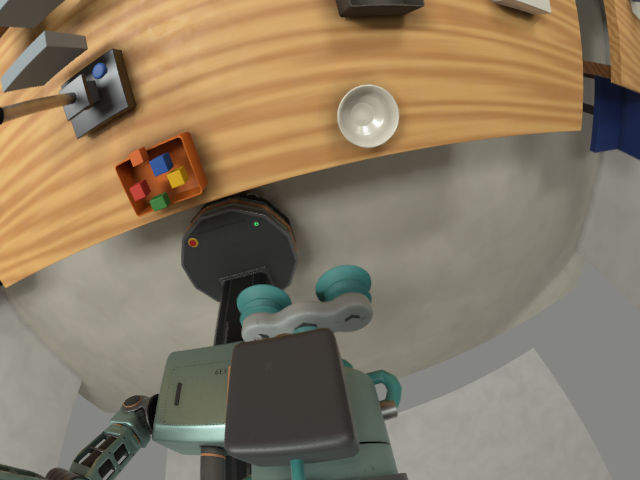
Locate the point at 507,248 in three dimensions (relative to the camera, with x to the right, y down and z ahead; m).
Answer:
(1.570, 0.071, 1.831)

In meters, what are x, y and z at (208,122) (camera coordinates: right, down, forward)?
(-0.195, -0.206, 0.404)

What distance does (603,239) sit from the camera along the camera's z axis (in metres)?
1.68

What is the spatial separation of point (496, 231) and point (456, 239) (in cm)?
40.3

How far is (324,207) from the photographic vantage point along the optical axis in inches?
54.57

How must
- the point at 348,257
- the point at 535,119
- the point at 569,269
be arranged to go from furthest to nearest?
the point at 569,269, the point at 348,257, the point at 535,119

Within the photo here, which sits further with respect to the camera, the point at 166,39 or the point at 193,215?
the point at 193,215

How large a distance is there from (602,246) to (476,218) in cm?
203.0

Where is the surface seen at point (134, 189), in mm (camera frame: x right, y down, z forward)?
(-314, -85, 366)

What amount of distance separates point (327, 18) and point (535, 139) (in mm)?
1838

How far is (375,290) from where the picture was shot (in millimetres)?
1779

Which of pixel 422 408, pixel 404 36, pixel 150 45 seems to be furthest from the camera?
pixel 422 408

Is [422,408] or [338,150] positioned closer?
[338,150]

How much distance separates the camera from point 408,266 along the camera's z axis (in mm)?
1713

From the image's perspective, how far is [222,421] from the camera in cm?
45.4

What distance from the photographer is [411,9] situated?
303 millimetres

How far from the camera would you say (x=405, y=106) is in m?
0.44

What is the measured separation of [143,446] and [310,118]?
87.6cm

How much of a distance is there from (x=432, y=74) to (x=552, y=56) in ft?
1.43

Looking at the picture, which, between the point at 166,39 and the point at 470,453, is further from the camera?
the point at 470,453

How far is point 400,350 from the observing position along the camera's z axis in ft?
7.51

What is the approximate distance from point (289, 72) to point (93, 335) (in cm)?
259.3

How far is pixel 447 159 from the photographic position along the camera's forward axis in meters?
1.34
